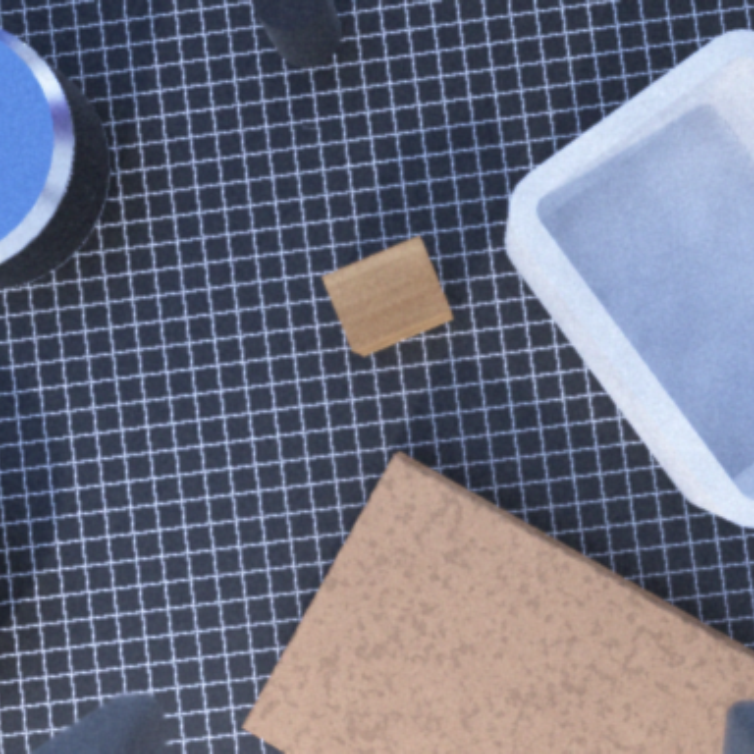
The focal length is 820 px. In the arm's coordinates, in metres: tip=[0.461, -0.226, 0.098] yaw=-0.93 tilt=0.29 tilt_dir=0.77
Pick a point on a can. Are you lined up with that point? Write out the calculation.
Can: pixel (18, 161)
Spot straight below the gripper: (470, 498)
Error right in the picture: about -0.144 m
Error up in the picture: about 0.105 m
Picture right, in the arm's axes = (cos(yaw), sin(yaw)) = (cos(-0.93), sin(-0.93)) = (0.598, -0.802)
Picture up, in the arm's axes = (-sin(yaw), cos(yaw)) = (0.802, 0.598)
Move = error right * picture right + error up * picture up = -0.144 * (0.598, -0.802) + 0.105 * (0.802, 0.598) = (-0.002, 0.178) m
Goal = tip + move = (0.461, -0.226) + (-0.002, 0.178) = (0.459, -0.048) m
Length of the move = sqrt((-0.002)^2 + 0.178^2) = 0.178 m
Lined up (within 0.02 m)? 0.178 >= 0.02, so no
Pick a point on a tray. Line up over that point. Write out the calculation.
Tray: pixel (739, 281)
Spot straight below the gripper: (470, 498)
Error right in the picture: about 0.091 m
Error up in the picture: about 0.074 m
Picture right, in the arm's axes = (cos(yaw), sin(yaw)) = (cos(-0.93), sin(-0.93)) = (0.598, -0.802)
Picture up, in the arm's axes = (-sin(yaw), cos(yaw)) = (0.802, 0.598)
Move = error right * picture right + error up * picture up = 0.091 * (0.598, -0.802) + 0.074 * (0.802, 0.598) = (0.114, -0.029) m
Goal = tip + move = (0.461, -0.226) + (0.114, -0.029) = (0.575, -0.255) m
Length of the move = sqrt(0.114^2 + (-0.029)^2) = 0.118 m
Lined up before the move (within 0.02 m)? 0.118 >= 0.02, so no
